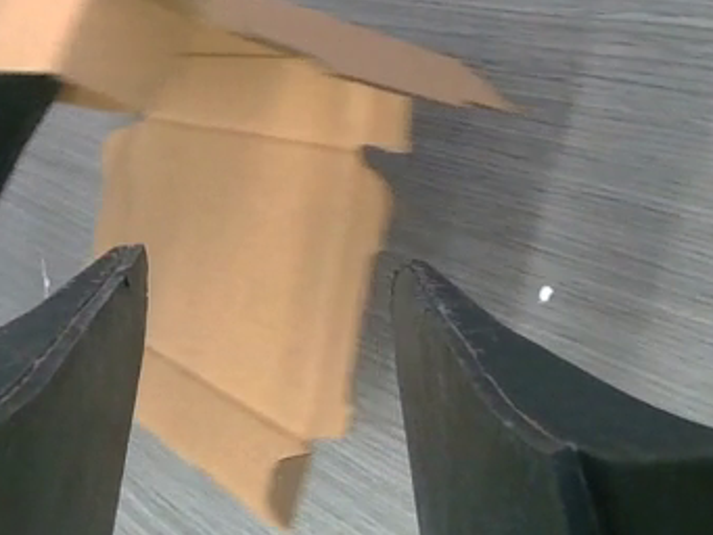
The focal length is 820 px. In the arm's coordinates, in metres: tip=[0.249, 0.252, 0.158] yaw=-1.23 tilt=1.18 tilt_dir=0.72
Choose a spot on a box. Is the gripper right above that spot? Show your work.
Box: pixel (247, 191)
Where the gripper would land: (579, 288)
Error right in the image ~ -0.072 m
Error up in the image ~ 0.030 m
Image right, in the arm's axes = (cos(yaw), sin(yaw)) = (cos(-1.23), sin(-1.23)) = (0.334, -0.942)
Image up, in the arm's axes = (-sin(yaw), cos(yaw)) = (0.942, 0.334)
Move = error right * image right + error up * image up = -0.072 * (0.334, -0.942) + 0.030 * (0.942, 0.334) = (0.004, 0.078) m
New position = tip + move = (0.249, 0.252) + (0.004, 0.078) = (0.253, 0.330) m
Distance to move = sqrt(0.004**2 + 0.078**2) = 0.078 m
Lined up (within 0.02 m)? 0.078 >= 0.02, so no
